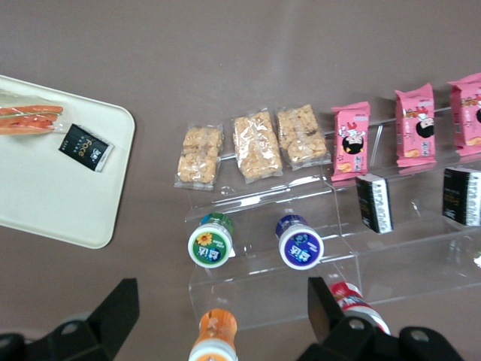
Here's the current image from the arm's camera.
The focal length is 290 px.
Prompt: If a tape measure were stretched from the pink packet near x=351, y=116 to the orange bottle near x=218, y=326, which way would it unroll in the image, left or right?
Response: left

Prompt: Once the image is turned upside down by a half-turn rotation, is the orange bottle near x=218, y=326 on the left or right of the pink packet near x=351, y=116?
Response: right

Prompt: If the photo is trimmed a little at a time from the bottom, which of the pink packet near x=351, y=116 or the orange bottle near x=218, y=326 gets cut off first?
Response: the orange bottle

